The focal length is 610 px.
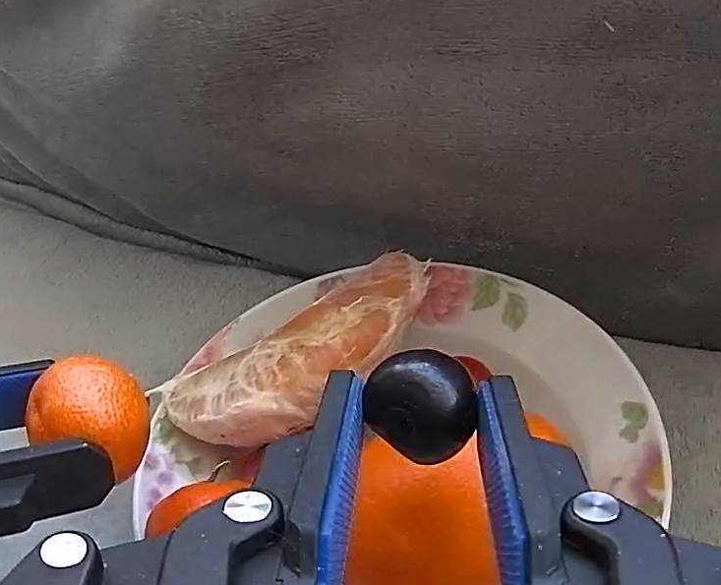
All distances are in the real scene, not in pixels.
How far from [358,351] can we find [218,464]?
0.070 metres

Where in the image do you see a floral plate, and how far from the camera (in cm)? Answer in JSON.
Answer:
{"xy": [616, 393], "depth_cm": 19.4}

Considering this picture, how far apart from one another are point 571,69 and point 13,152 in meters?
0.336

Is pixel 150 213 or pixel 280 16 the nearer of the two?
pixel 280 16

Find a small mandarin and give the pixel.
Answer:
[190,501]

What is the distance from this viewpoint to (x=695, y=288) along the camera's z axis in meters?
0.209

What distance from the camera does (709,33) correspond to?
13.9 cm

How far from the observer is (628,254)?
211 millimetres

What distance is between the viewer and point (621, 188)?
19.0cm

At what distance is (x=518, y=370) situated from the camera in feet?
0.730

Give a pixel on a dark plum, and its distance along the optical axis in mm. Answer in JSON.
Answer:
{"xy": [418, 404], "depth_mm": 118}

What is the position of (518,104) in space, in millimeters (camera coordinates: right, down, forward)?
(50, -60, 182)

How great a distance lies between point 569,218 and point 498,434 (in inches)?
5.09

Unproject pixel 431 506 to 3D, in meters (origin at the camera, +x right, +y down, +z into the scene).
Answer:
(0.017, 0.053, 0.142)

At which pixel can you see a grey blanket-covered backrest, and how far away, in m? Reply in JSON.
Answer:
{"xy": [557, 60], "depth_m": 0.167}

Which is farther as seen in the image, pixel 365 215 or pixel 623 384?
pixel 365 215

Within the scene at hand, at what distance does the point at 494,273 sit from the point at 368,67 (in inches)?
3.73

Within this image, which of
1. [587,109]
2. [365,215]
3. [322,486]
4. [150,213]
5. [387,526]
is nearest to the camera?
[322,486]

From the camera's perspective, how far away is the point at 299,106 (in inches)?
8.43

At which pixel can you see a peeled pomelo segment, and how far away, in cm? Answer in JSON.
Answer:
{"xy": [290, 375], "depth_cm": 19.0}

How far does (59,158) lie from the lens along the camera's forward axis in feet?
1.025

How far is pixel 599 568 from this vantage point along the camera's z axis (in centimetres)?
7.1
